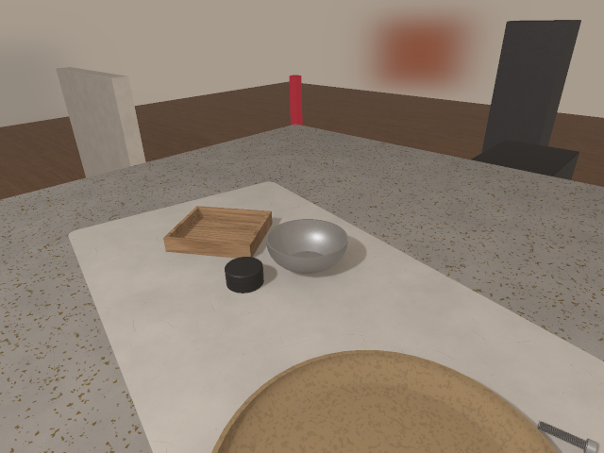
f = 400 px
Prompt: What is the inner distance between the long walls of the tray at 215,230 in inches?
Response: 3.3 in

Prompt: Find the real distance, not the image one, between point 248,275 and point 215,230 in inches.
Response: 5.5 in

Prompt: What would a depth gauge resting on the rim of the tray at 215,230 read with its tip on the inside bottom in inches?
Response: 0.6 in

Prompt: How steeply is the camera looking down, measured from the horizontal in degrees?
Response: 27 degrees

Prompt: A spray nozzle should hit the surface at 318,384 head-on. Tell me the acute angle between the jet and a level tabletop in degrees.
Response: 68 degrees

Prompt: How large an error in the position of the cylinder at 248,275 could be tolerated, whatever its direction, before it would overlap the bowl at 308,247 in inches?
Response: 0.5 in

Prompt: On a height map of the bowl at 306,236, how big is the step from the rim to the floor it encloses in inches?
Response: 1.2 in

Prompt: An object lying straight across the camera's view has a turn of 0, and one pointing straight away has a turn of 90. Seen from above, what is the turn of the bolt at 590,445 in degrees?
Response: 35 degrees

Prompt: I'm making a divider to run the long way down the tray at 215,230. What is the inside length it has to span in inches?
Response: 3.8 in

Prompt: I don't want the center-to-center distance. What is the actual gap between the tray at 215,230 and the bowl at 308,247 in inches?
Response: 0.9 in

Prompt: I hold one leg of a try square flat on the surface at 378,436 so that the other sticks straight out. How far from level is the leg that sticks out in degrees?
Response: 90 degrees

